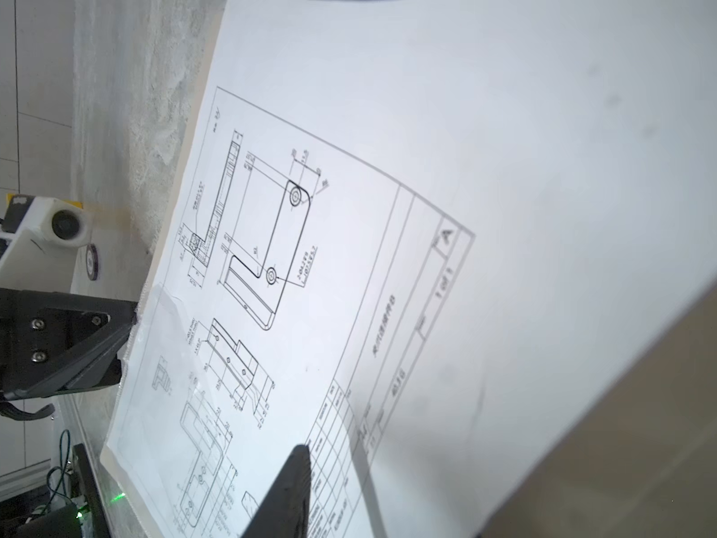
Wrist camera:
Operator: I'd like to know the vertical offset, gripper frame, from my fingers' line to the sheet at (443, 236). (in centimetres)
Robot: up: 6.0
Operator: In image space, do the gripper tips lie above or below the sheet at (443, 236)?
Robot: below
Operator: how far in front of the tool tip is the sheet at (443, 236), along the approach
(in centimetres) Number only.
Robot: 2.1
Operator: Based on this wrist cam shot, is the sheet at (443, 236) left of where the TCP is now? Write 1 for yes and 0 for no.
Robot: 0
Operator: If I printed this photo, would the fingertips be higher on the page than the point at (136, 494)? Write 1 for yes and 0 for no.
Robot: 1
